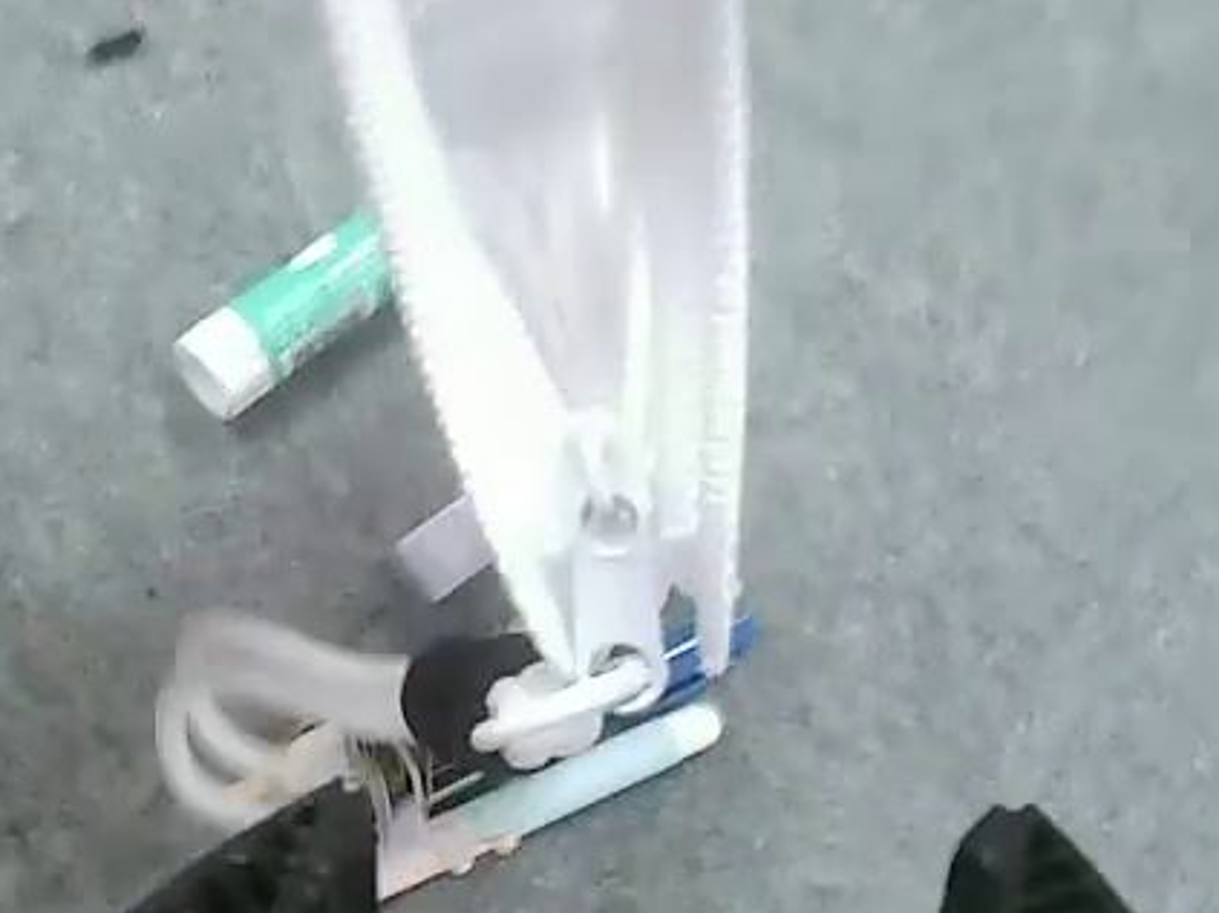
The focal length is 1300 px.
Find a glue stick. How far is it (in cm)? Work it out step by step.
Pixel: (283, 312)
Endpoints: (262, 277), (317, 352)
Size in pixels = sqrt((317 - 262)^2 + (352 - 277)^2) = 93 px
Physical size: about 1.9 cm
Depth = focal length * physical size / size in pixels = 1300 * 1.9 / 93 = 26.6 cm
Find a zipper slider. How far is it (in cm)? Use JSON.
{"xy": [592, 565], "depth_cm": 13.8}
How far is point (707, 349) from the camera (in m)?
0.127
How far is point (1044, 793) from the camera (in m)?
0.366
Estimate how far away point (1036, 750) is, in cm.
36.6
